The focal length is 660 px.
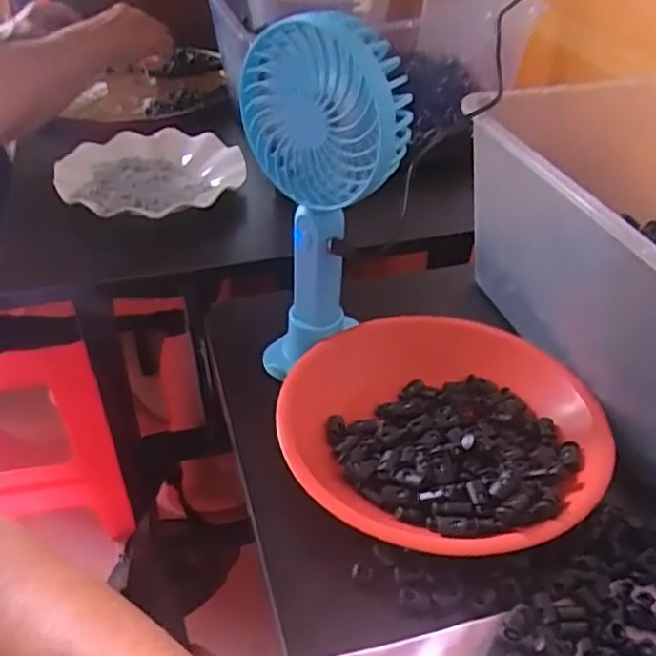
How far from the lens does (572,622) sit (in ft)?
1.026

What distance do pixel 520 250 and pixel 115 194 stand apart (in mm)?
361

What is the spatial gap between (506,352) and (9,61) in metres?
0.635

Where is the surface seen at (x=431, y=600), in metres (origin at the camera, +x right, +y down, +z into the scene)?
(0.052, 0.137, 0.321)

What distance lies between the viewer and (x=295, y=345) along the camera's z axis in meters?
0.471

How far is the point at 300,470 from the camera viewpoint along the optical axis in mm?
360

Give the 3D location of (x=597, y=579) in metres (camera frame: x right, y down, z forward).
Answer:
(0.135, 0.126, 0.325)

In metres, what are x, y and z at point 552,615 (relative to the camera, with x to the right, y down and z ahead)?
(0.109, 0.140, 0.314)

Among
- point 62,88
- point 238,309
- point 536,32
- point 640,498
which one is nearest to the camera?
point 640,498

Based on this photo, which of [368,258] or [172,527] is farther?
[172,527]

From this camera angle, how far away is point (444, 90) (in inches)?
30.68

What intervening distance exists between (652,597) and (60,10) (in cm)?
103.8

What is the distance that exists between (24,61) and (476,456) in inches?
25.88

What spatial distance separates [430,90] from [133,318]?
1.834ft

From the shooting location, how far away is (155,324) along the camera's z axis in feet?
3.511

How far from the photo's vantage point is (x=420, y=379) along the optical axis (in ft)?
1.512

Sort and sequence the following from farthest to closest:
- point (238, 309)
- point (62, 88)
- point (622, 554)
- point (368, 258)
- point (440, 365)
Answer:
1. point (62, 88)
2. point (368, 258)
3. point (238, 309)
4. point (440, 365)
5. point (622, 554)

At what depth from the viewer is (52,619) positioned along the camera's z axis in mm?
262

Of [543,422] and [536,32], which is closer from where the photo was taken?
[543,422]

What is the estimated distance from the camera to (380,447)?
39.6 cm

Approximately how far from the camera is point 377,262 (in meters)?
0.627

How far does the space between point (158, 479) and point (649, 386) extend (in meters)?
0.557
